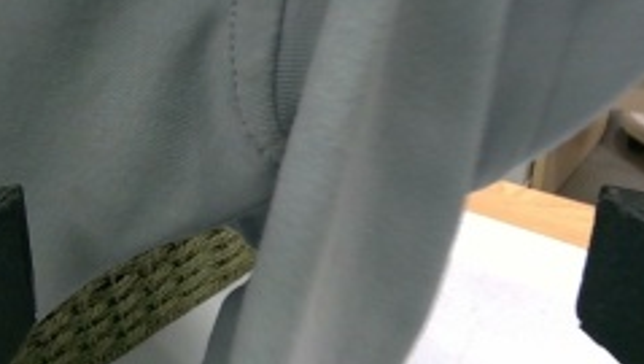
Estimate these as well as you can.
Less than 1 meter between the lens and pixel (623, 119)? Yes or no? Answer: No
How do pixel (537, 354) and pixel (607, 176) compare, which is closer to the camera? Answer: Pixel (537, 354)
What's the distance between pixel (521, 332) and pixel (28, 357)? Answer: About 0.255 meters
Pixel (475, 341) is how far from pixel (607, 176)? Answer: About 1.574 meters
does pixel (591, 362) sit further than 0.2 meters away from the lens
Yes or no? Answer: Yes
